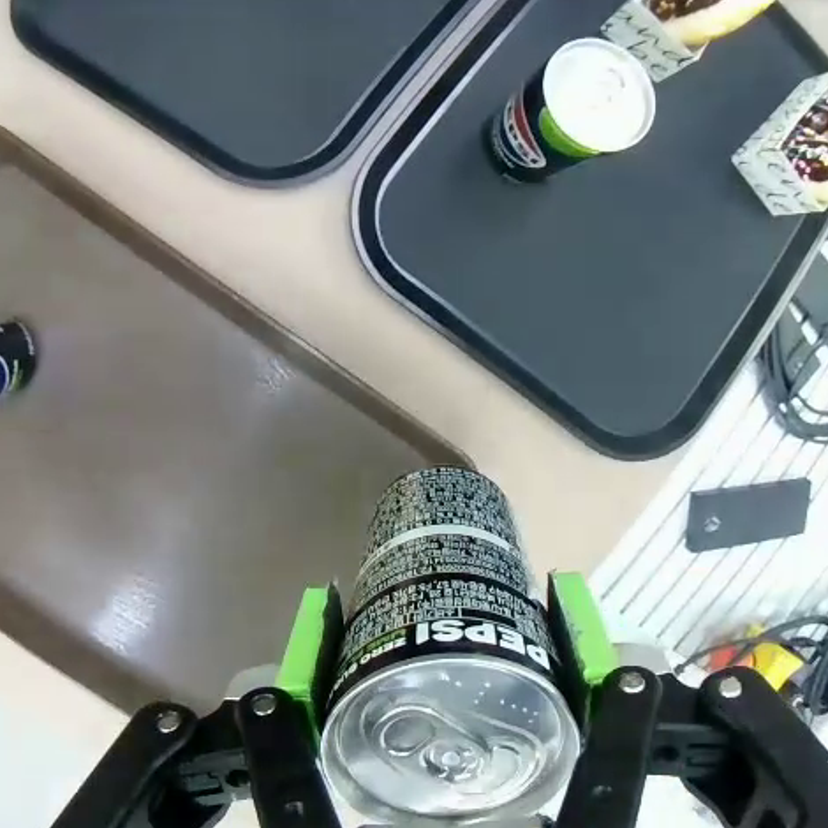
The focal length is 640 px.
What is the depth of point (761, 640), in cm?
59.0
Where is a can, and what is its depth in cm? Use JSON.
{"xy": [448, 719], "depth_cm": 10.1}
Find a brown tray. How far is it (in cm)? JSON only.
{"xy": [140, 513], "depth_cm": 37.4}
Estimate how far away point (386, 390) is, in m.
0.375
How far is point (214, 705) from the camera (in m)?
0.414
